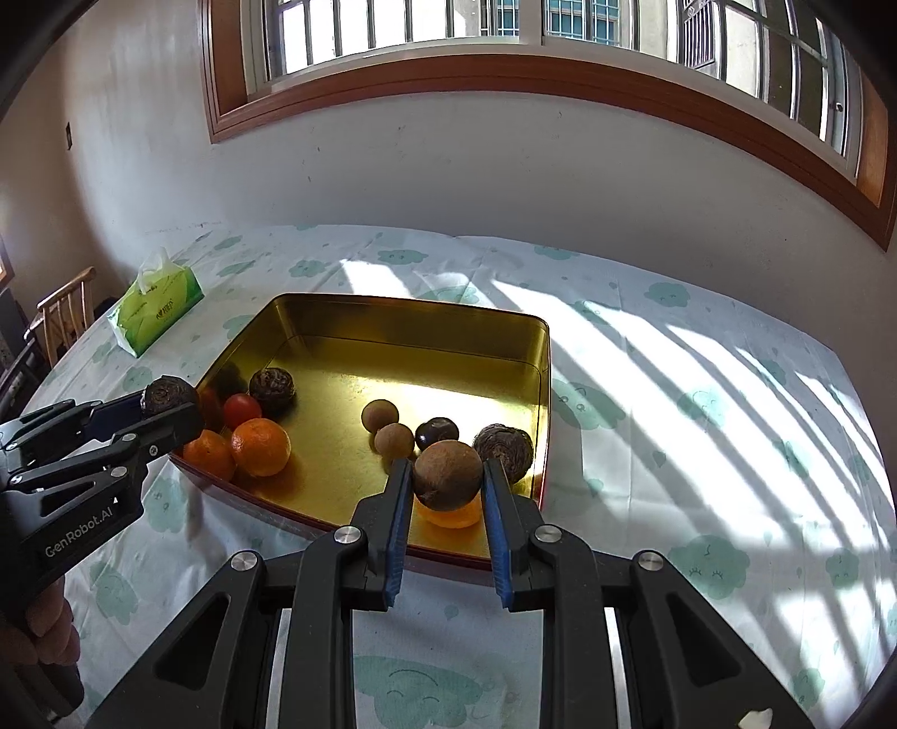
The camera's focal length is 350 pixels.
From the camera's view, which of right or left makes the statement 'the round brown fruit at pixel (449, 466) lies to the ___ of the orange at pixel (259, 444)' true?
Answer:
right
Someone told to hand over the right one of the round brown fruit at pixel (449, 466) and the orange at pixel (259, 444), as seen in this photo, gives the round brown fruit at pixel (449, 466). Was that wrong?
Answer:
no
